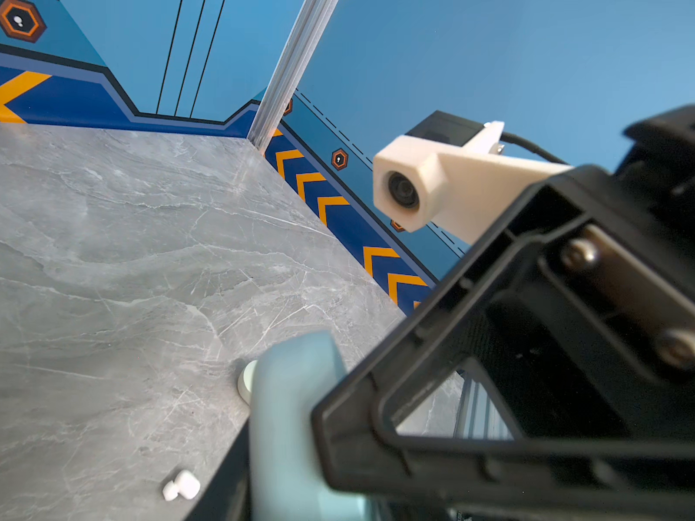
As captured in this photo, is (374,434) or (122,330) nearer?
(374,434)

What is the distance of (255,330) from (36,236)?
25.4 centimetres

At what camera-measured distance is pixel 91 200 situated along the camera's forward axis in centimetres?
34.3

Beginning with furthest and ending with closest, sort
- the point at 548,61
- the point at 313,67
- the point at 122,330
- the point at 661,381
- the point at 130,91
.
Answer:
the point at 313,67 → the point at 548,61 → the point at 130,91 → the point at 122,330 → the point at 661,381

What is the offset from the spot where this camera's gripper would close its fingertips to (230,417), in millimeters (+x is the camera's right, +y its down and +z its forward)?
(-114, 104, 200)

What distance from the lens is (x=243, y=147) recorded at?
2.179ft

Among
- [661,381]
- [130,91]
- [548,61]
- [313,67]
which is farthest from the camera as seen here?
[313,67]

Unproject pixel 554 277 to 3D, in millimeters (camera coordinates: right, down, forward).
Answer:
(46, 4, 71)

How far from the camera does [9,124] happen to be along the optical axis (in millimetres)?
336

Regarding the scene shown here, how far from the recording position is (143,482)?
0.735ft

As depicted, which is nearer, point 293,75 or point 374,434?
point 374,434

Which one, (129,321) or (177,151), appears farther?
(177,151)

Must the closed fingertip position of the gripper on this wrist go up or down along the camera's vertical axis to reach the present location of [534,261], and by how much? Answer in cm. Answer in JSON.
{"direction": "up", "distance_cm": 4.9}

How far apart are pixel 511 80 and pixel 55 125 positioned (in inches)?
28.31

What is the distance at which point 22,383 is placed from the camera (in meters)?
0.210

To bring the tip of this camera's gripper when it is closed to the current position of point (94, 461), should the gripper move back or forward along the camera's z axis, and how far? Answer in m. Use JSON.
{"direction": "forward", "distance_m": 0.117}

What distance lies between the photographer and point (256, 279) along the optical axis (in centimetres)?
43.4

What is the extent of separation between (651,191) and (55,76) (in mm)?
603

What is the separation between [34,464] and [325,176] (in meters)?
0.639

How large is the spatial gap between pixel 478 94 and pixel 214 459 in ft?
2.102

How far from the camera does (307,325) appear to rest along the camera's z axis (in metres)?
0.442

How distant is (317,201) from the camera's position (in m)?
0.736

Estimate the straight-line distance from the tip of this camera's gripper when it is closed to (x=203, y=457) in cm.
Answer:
23.9

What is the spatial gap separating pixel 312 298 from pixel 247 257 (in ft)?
0.405

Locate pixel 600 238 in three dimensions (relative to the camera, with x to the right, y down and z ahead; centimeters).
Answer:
(5.1, -0.4, 6.5)

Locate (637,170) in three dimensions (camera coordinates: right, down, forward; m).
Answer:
(0.066, -0.020, 0.074)

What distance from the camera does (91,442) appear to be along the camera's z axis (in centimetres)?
21.7
